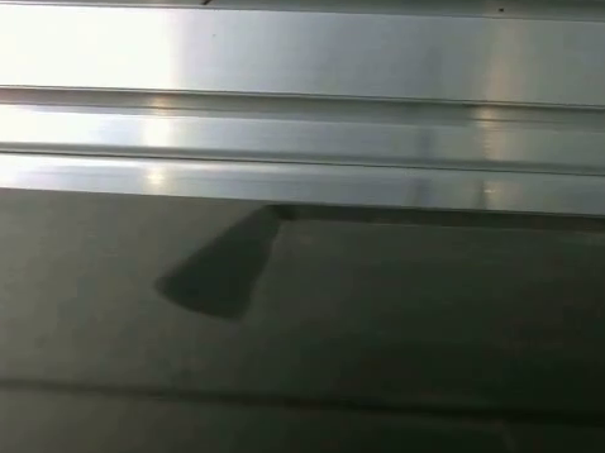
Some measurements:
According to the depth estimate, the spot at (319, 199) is 0.221 meters from the camera.
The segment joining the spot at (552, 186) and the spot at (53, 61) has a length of 0.211 meters.
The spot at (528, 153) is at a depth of 0.211 meters.
